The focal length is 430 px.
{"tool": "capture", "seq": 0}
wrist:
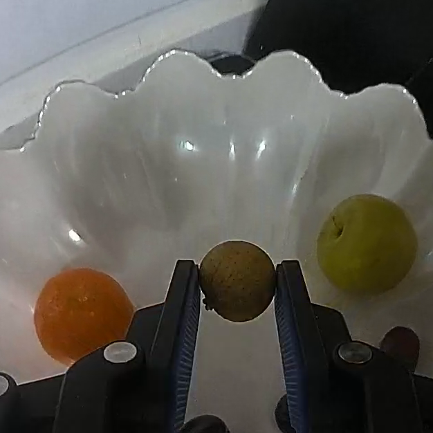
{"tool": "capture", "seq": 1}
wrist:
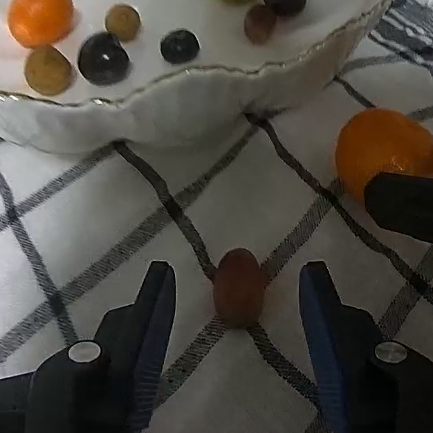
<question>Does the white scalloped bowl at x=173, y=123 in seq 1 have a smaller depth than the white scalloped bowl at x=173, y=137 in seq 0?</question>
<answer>yes</answer>
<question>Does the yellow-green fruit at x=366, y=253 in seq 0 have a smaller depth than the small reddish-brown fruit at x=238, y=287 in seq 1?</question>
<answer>no</answer>
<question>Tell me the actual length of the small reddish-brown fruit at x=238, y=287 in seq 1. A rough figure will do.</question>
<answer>3 cm</answer>
